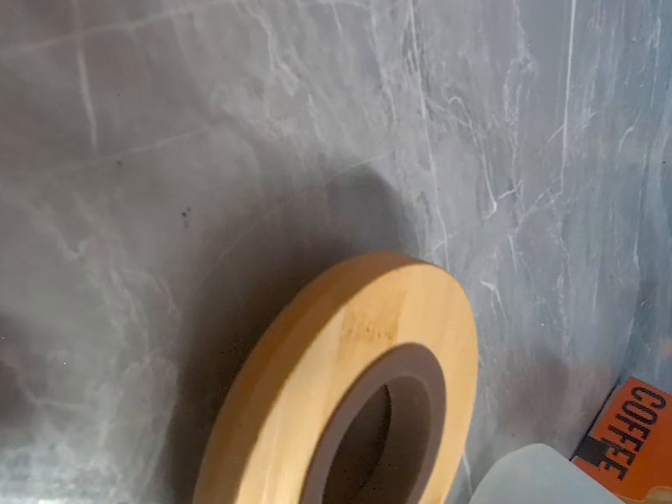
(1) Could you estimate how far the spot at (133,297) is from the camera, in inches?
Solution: ~4.4 inches
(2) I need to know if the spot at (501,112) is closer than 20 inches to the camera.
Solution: Yes
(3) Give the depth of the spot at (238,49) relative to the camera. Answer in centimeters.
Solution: ~11.7 centimeters
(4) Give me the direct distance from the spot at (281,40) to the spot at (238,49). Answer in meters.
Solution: ~0.013 meters
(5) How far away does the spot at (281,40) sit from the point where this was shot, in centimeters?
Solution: ~12.6 centimeters
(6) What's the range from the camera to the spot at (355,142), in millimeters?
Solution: ~156 millimeters
